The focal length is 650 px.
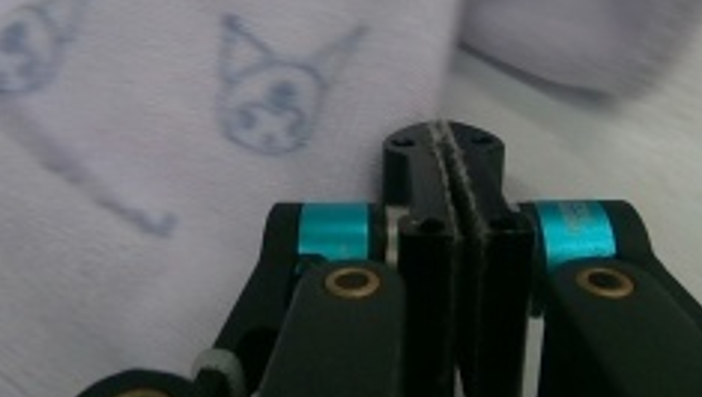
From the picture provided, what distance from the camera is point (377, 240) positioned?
81mm

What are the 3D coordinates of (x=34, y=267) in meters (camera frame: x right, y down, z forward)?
(-0.055, 0.012, 0.115)

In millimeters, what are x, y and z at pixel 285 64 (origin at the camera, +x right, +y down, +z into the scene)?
(-11, -22, 106)

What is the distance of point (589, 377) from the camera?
0.200 feet

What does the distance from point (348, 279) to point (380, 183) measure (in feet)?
0.093

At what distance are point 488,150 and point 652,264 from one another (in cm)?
2.7

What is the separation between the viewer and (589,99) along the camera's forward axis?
0.121m

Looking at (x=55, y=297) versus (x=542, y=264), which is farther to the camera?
(x=55, y=297)

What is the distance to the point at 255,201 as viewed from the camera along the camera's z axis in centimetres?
9.8

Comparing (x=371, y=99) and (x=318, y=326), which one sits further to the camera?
(x=371, y=99)

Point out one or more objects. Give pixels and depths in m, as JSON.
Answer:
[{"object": "cloth", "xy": [34, 22], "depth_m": 0.122}]

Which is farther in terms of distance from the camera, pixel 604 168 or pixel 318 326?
pixel 604 168

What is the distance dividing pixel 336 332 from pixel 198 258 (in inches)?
1.49

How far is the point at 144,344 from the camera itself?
96 mm

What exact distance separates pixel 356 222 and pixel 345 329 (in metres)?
0.021

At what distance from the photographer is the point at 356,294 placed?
68 millimetres

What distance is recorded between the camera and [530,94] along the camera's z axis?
0.402 ft

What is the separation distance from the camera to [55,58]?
113 mm
